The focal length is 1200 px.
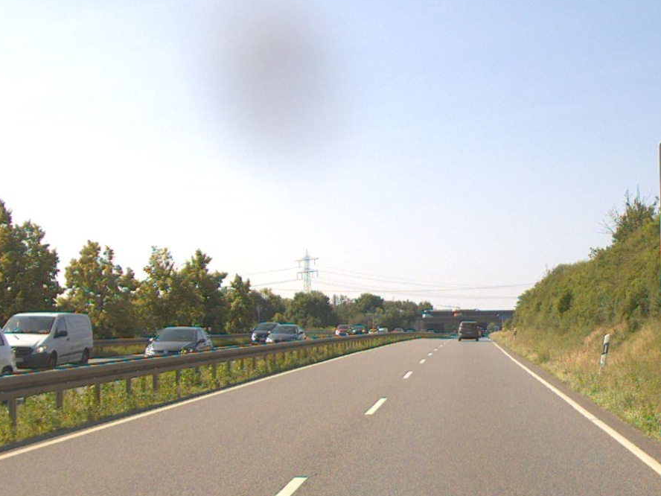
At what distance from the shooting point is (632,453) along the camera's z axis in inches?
530

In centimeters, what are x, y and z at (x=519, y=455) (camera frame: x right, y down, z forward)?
(211, 222, 1329)

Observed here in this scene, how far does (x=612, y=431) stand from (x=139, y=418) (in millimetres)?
7414

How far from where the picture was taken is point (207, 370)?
33654mm

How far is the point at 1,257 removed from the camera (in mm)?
57736

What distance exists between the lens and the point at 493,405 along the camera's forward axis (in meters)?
21.3

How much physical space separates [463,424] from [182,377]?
12555mm

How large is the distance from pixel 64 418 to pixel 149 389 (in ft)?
15.9

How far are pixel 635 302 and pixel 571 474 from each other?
35816mm

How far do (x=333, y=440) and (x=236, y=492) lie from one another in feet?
14.7

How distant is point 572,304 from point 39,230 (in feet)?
108

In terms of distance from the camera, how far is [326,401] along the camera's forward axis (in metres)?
22.4

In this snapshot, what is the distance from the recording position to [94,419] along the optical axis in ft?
62.0

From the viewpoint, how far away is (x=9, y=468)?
1279 cm

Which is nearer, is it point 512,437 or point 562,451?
point 562,451

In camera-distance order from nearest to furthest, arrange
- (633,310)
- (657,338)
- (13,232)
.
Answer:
(657,338)
(633,310)
(13,232)

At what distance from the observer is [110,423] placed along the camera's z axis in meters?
18.1

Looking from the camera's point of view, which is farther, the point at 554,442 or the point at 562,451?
the point at 554,442

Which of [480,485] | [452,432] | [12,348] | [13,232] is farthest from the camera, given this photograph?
[13,232]

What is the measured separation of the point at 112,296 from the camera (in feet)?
239

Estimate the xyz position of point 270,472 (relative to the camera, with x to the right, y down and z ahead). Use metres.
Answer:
(-0.60, 2.13, 12.08)

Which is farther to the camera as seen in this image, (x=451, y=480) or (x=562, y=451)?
(x=562, y=451)

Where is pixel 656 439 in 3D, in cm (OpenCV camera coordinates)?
(412, 231, 1481)
